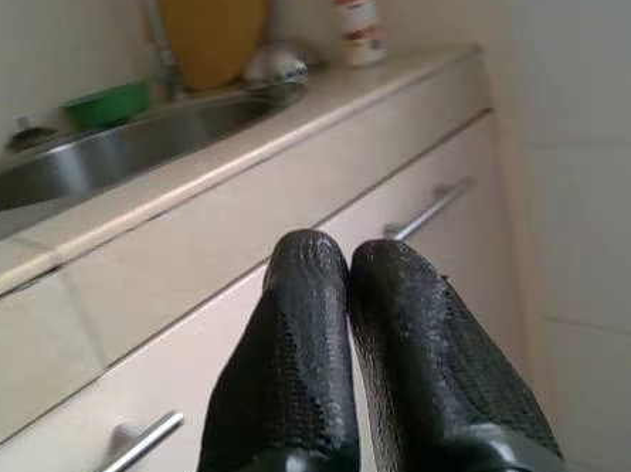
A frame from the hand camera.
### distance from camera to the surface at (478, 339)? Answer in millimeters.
70 mm, roughly.

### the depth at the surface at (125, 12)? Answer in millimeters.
Somewhere near 953 mm.

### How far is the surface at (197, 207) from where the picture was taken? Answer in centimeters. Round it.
42 cm.

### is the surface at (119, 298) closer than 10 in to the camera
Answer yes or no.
No

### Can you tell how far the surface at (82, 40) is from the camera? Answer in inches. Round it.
It's 36 in away.

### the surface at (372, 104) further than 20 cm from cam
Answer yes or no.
Yes

